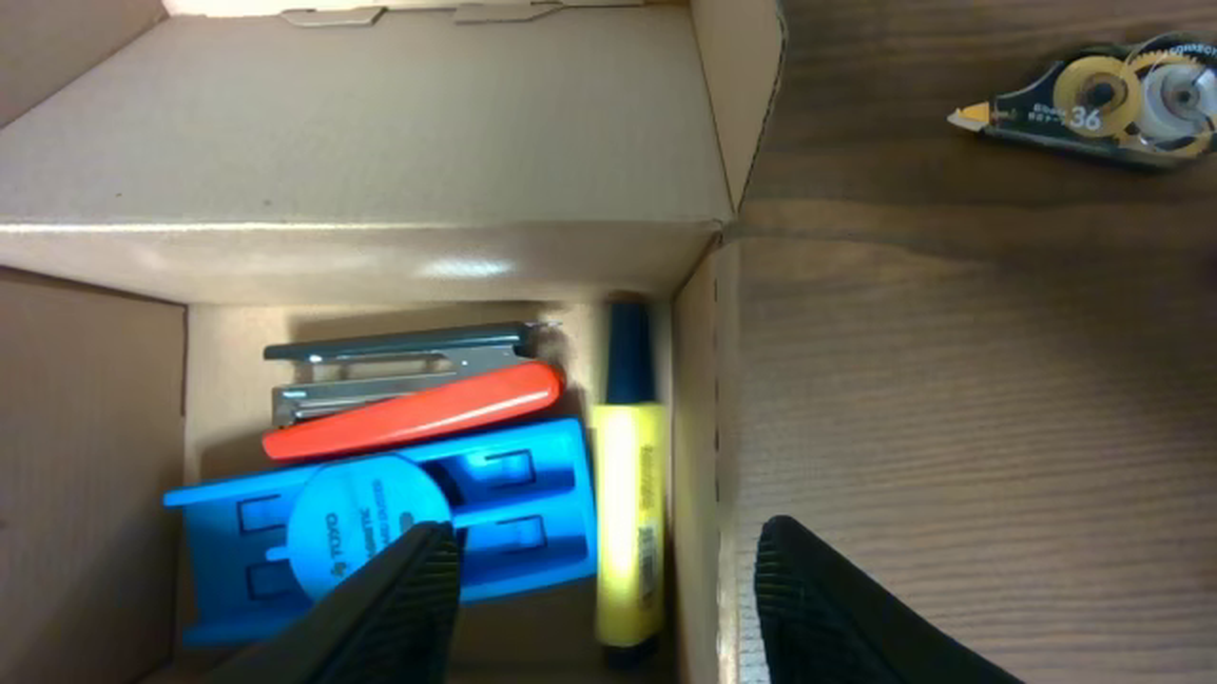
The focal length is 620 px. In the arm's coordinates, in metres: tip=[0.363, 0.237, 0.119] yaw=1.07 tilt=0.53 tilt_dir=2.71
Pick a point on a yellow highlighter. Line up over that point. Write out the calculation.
Yellow highlighter: pixel (632, 426)
Spot straight below the gripper: (617, 480)
Error right in the picture ≈ 0.005 m
Error up in the picture ≈ 0.018 m
Picture right, in the arm's axes = (cos(yaw), sin(yaw)) = (cos(1.07), sin(1.07)) = (0.480, 0.877)
Picture up, in the arm's axes = (-sin(yaw), cos(yaw)) = (-0.877, 0.480)
Move = error right × picture right + error up × picture up = 0.005 × (0.480, 0.877) + 0.018 × (-0.877, 0.480) = (-0.013, 0.013) m
Target = tip + move = (0.363, 0.237) + (-0.013, 0.013) = (0.350, 0.250) m
Length of the move = √((-0.013)² + 0.013²) = 0.018 m
Lined up before moving (within 0.02 m)? 0.018 < 0.02, so yes
